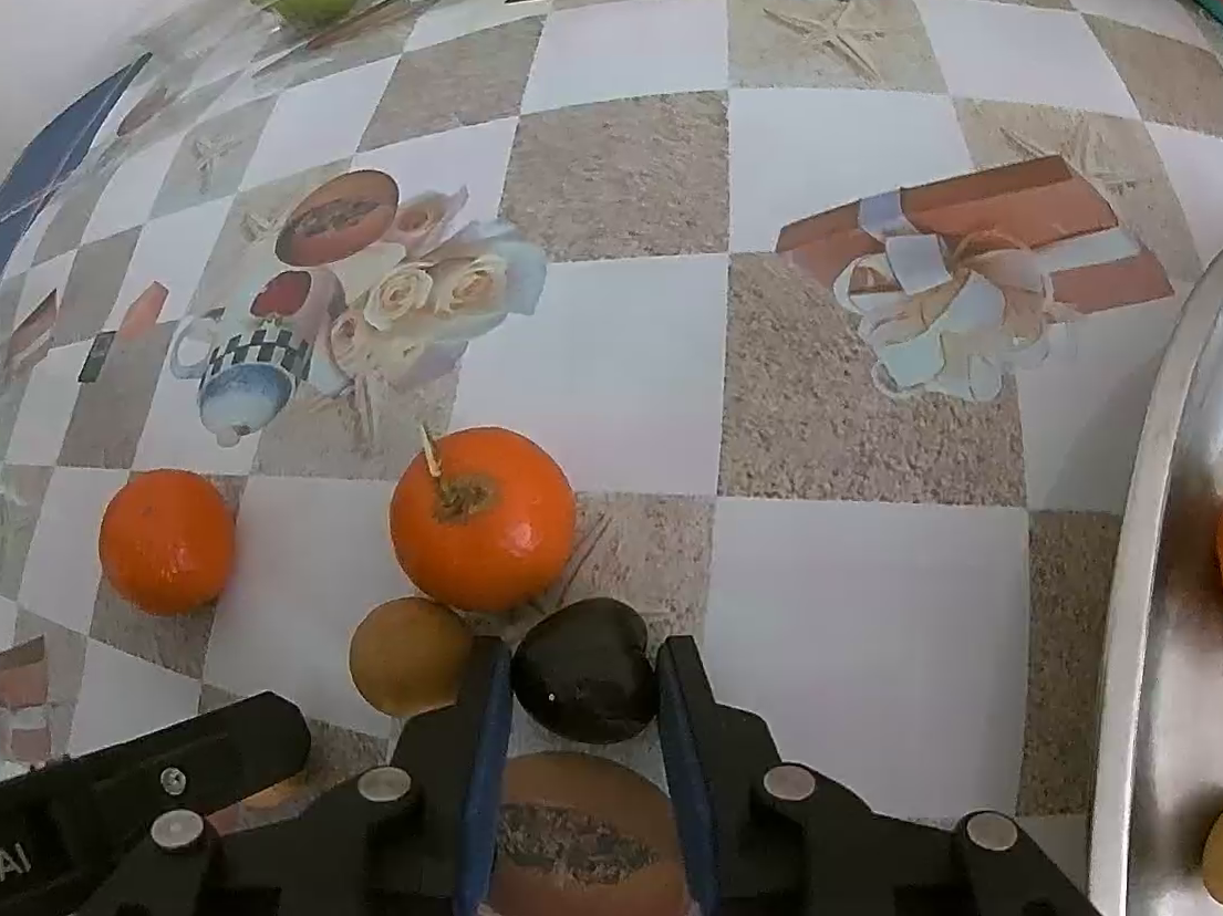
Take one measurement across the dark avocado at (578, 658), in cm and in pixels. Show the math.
True span ≈ 2.6 cm
Opposite edges: (570, 604), (593, 745)
Span in the image = √((593 - 570)² + (745 - 604)²) = 143 px
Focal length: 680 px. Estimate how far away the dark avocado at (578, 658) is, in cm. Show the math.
Distance from the camera = focal length · true span / span in the image = 680 · 2.6 / 143 = 12.4 cm
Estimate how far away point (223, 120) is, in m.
0.266
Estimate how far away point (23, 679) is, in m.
0.191
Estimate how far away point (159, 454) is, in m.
0.199
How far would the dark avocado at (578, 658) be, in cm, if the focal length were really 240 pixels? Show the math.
Distance from the camera = focal length · true span / span in the image = 240 · 2.6 / 143 = 4.4 cm
